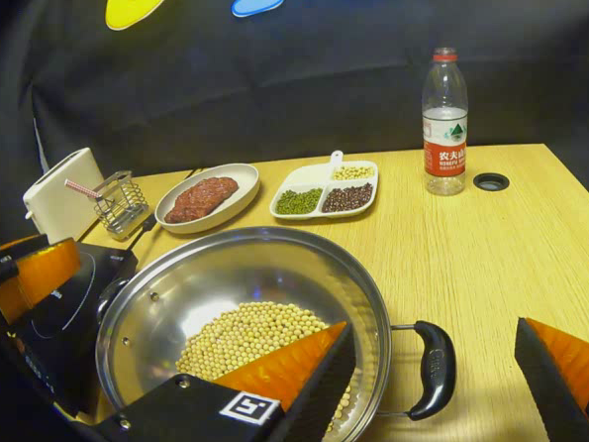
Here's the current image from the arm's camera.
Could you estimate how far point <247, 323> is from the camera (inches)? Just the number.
11.7
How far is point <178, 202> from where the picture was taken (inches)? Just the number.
22.3
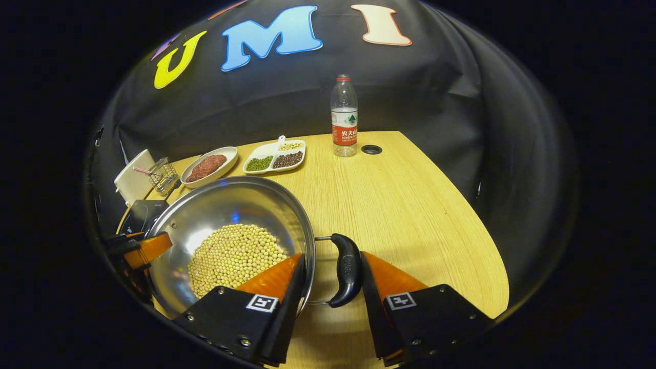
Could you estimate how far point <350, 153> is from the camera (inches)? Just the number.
15.0
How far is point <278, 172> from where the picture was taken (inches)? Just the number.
14.3
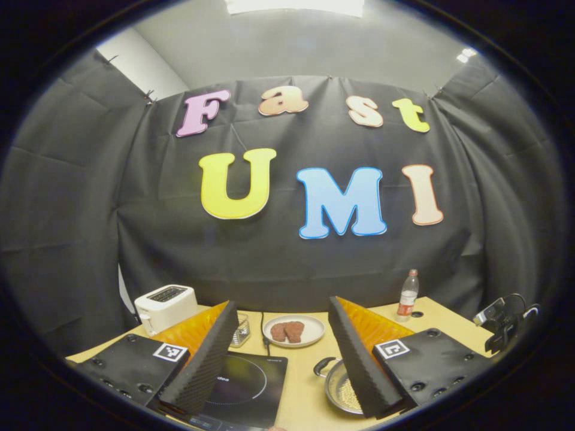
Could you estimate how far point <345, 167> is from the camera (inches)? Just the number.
32.7
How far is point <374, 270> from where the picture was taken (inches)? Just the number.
30.1
